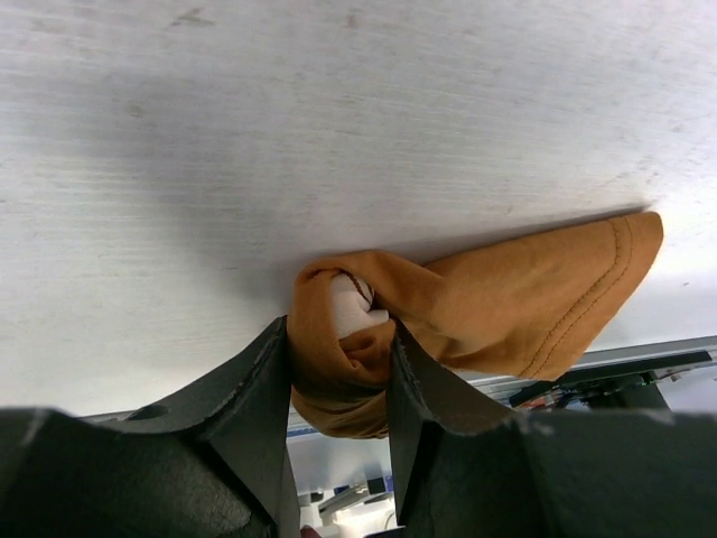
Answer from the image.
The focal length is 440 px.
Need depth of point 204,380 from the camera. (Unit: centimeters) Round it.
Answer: 9 cm
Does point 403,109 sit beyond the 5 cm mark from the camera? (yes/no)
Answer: yes
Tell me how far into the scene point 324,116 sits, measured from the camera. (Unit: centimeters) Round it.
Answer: 9 cm
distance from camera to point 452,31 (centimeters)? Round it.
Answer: 8 cm
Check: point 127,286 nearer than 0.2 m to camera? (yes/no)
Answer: yes
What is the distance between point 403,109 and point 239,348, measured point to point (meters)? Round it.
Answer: 0.12 m
